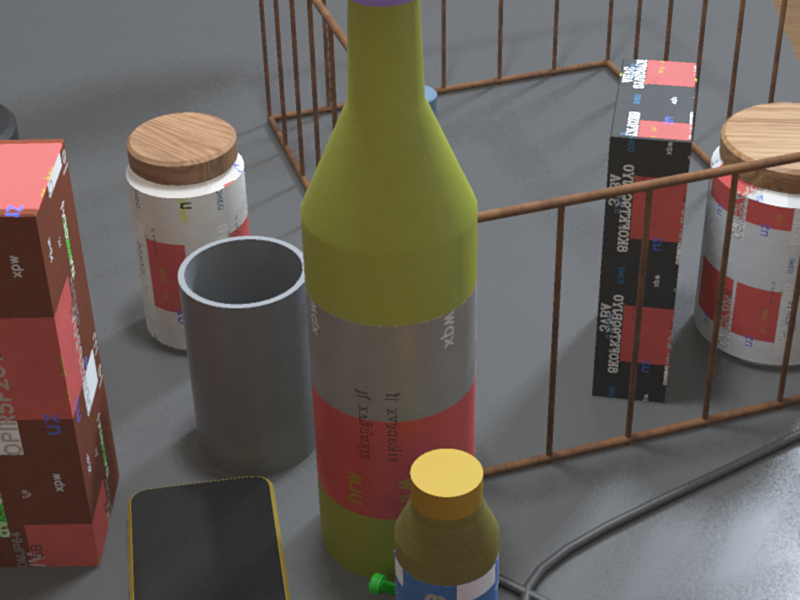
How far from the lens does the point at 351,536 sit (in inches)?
27.76

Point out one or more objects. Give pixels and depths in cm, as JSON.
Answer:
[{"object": "bottle", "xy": [446, 532], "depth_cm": 61.4}, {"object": "box", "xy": [634, 157], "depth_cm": 73.8}]

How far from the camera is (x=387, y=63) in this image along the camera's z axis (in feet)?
1.916

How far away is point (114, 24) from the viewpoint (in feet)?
4.102

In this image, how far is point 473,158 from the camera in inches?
41.37

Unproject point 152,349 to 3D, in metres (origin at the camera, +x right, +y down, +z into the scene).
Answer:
(-0.144, 0.029, 0.871)

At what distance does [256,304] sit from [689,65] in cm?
26.9

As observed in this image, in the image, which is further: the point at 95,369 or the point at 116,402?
the point at 116,402

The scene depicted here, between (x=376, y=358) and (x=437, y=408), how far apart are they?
0.041m

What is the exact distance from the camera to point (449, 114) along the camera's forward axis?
1.106 metres

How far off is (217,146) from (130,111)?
33.4cm

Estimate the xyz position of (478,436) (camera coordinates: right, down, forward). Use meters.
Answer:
(0.042, 0.073, 0.801)

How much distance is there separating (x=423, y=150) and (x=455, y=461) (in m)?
0.130

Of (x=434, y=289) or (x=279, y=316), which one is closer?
(x=434, y=289)

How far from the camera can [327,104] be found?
1107mm

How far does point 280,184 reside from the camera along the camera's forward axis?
3.365ft

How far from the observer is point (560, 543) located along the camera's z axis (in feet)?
2.403

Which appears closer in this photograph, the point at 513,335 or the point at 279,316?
the point at 279,316
